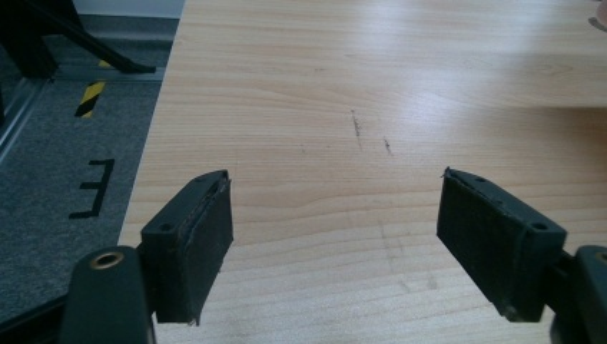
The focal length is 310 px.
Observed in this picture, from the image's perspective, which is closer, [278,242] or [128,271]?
[128,271]

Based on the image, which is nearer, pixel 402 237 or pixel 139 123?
pixel 402 237

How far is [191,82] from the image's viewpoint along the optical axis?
25.3 cm

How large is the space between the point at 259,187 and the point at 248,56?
146 millimetres

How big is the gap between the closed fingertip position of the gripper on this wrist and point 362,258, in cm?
7.8

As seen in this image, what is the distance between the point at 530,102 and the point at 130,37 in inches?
57.98

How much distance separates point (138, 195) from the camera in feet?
0.606

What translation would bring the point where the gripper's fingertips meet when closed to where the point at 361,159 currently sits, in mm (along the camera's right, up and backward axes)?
(32, 16, -108)

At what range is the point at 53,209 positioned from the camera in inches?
34.58

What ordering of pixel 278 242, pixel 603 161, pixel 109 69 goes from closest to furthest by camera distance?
pixel 278 242 < pixel 603 161 < pixel 109 69

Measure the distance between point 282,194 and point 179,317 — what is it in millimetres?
128

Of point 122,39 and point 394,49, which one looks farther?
point 122,39

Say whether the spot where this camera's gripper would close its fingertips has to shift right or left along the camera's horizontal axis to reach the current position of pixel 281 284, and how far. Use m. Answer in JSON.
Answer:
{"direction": "left", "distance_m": 0.021}

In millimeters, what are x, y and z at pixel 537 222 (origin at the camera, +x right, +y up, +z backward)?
(53, -12, -70)

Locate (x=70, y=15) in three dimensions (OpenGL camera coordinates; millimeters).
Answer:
(-863, 583, -1143)

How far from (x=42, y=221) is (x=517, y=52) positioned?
1124 millimetres

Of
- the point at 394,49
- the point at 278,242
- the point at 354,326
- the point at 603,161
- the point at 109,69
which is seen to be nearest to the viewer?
the point at 354,326

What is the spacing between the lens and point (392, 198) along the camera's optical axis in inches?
8.00

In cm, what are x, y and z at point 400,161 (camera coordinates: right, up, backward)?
(7.0, 0.8, -22.5)

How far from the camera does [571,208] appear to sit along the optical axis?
21.4cm

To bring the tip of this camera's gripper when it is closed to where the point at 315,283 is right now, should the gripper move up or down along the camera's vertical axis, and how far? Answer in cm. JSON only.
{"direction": "down", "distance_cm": 5.1}

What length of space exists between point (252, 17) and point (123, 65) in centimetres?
109.8

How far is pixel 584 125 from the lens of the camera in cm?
27.6

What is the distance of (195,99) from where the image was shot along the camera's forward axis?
0.241 meters

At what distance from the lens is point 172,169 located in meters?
0.199

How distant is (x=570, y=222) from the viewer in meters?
0.207

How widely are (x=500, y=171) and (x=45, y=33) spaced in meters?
1.474
